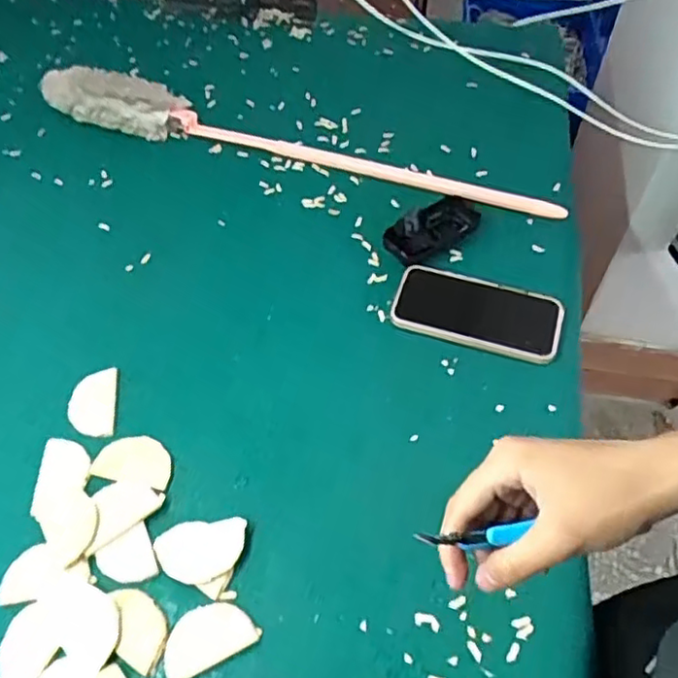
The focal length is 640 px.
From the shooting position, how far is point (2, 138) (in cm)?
82.3

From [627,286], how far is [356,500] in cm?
75.8

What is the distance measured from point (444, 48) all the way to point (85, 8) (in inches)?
22.46

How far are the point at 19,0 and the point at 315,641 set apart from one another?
105.5 cm

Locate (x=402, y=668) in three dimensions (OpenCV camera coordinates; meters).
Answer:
(0.047, 0.242, 0.466)

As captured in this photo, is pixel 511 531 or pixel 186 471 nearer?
pixel 511 531

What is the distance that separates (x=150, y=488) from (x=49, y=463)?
0.322 ft

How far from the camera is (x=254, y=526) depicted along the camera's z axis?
0.526 metres

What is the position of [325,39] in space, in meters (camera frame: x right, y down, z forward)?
(-0.019, -0.441, 0.935)

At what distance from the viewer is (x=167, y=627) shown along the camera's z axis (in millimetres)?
484

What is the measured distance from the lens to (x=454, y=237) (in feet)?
2.284

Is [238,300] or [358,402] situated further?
[238,300]

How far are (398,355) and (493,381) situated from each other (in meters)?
0.094

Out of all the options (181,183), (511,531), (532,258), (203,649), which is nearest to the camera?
(511,531)

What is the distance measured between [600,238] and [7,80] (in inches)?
37.63

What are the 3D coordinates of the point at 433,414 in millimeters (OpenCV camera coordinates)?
(88, 70, 589)

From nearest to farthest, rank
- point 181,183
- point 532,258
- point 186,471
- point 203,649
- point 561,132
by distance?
point 203,649 → point 186,471 → point 532,258 → point 181,183 → point 561,132

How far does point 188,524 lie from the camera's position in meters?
0.525

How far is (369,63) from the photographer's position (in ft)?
3.048

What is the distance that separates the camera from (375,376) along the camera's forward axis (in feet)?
2.027

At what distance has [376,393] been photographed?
0.607 meters

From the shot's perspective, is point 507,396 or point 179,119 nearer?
point 507,396

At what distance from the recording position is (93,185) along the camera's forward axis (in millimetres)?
771
